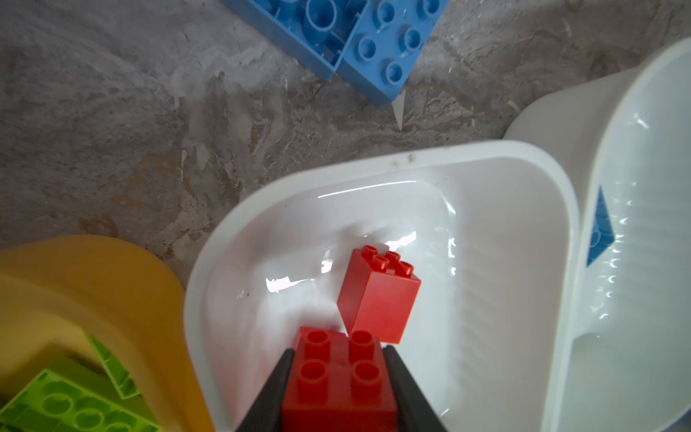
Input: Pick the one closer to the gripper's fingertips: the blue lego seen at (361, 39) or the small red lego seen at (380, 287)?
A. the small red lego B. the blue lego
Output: A
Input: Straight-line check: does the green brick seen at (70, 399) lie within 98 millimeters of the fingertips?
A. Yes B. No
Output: B
